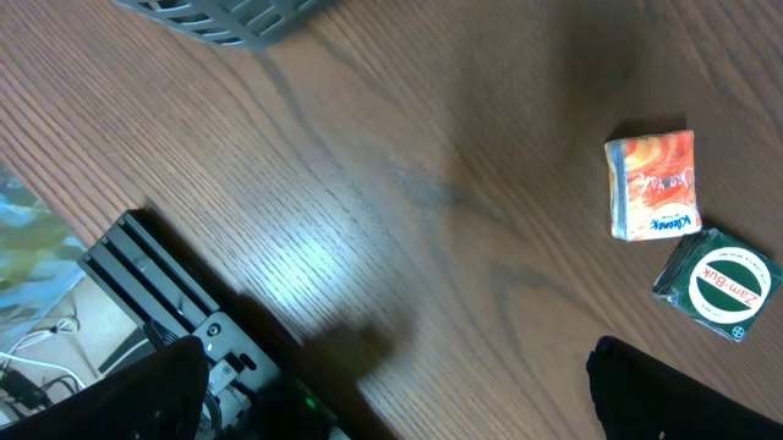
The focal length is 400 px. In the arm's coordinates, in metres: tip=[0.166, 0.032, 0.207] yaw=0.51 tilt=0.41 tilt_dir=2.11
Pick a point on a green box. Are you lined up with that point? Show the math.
Green box: pixel (718, 280)
Spot straight below the gripper: (396, 249)
Offset right in the image ≈ 0.232 m
Offset up in the image ≈ -0.016 m
Image right, in the arm's axes = (cos(yaw), sin(yaw)) = (cos(0.51), sin(0.51)) = (0.873, 0.488)
Image up, in the arm's axes = (-sin(yaw), cos(yaw)) = (-0.488, 0.873)
Move = offset right * image right + offset up * image up = 0.232 * (0.873, 0.488) + (-0.016) * (-0.488, 0.873) = (0.210, 0.099) m
Goal = tip + move = (0.166, 0.032) + (0.210, 0.099) = (0.376, 0.131) m
Distance to move = sqrt(0.210^2 + 0.099^2) = 0.232 m
Lined up (within 0.02 m)? 0.232 >= 0.02, so no
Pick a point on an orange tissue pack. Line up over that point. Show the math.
Orange tissue pack: pixel (651, 159)
Spot straight below the gripper: (396, 249)
Offset right in the image ≈ 0.175 m
Offset up in the image ≈ 0.068 m
Image right, in the arm's axes = (cos(yaw), sin(yaw)) = (cos(0.51), sin(0.51)) = (0.873, 0.488)
Image up, in the arm's axes = (-sin(yaw), cos(yaw)) = (-0.488, 0.873)
Move = offset right * image right + offset up * image up = 0.175 * (0.873, 0.488) + 0.068 * (-0.488, 0.873) = (0.120, 0.145) m
Goal = tip + move = (0.166, 0.032) + (0.120, 0.145) = (0.286, 0.177) m
Distance to move = sqrt(0.120^2 + 0.145^2) = 0.188 m
Already lined up (within 0.02 m)? 0.188 >= 0.02, so no
